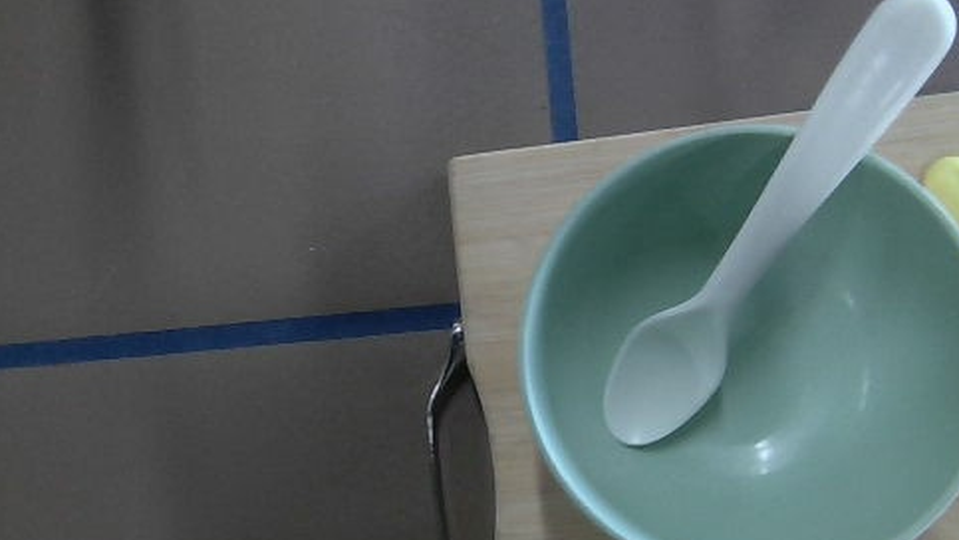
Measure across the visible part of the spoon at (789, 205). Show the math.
Real size ≈ 15.8 cm
Opposite edges: (616, 435), (946, 0)
Apparent size = sqrt((946 - 616)^2 + (435 - 0)^2) = 546 px
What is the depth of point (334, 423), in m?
0.363
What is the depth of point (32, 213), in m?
0.381
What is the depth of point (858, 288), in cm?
29.7
